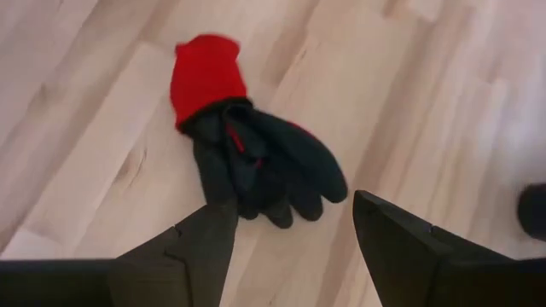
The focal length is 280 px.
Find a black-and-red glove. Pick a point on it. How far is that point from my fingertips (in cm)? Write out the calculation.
Where the fingertips would meet: pixel (297, 202), depth ≈ 10.9 cm
Black-and-red glove: pixel (248, 153), depth ≈ 21.7 cm
Ahead = object depth − fingertip depth = 21.7 − 10.9 = 10.8 cm
Right of the fingertips ≈ -2.7 cm
Down from the fingertips ≈ -2.0 cm
Distance = √(ahead² + right² + down²) = √(10.8² + (-2.7)² + (-2.0)²) = 11.3 cm
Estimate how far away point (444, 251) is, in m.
0.061
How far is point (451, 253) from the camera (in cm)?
6.1
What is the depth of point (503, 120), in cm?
32.1
